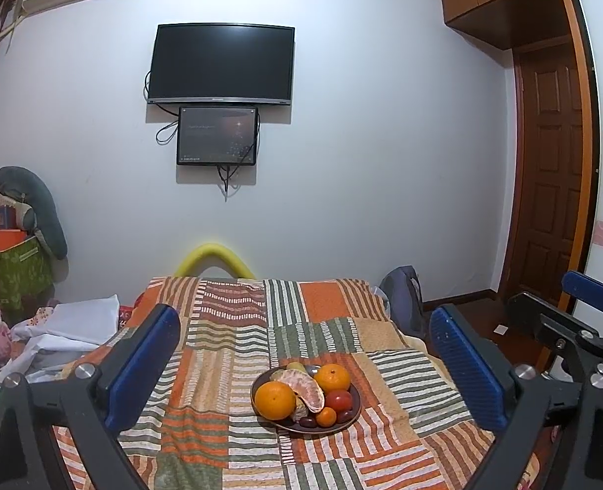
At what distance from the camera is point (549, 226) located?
153.6 cm

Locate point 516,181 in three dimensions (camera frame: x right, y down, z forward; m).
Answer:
(1.584, -0.437, 1.797)

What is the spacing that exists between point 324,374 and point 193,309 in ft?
1.257

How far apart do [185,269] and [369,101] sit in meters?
1.354

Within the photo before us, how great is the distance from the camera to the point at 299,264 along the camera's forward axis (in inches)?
66.25

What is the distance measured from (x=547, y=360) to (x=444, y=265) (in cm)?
104.7

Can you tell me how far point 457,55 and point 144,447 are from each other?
7.793 ft

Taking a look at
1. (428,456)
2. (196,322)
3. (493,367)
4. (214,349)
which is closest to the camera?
(493,367)

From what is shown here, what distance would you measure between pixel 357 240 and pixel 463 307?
3.498 feet

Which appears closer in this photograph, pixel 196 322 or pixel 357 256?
pixel 196 322

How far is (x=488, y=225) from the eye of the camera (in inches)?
76.96

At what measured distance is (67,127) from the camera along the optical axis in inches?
46.40

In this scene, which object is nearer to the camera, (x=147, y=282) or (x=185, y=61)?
(x=185, y=61)

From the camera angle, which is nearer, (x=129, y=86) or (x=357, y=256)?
(x=129, y=86)

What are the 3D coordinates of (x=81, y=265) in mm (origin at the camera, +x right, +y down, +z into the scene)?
(-1239, 142, 1385)

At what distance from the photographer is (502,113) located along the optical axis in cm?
175.8

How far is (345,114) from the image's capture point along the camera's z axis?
151.6 cm

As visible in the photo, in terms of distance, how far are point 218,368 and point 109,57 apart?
1.596 metres

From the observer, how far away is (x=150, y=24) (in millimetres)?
1143

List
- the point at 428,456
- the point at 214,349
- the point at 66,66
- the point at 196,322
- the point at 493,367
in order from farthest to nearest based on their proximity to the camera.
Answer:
the point at 66,66 → the point at 196,322 → the point at 214,349 → the point at 428,456 → the point at 493,367

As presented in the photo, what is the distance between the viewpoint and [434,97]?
160.2 cm

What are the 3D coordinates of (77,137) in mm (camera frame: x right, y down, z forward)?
(-1193, -536, 1213)

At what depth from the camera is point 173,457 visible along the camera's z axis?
315mm
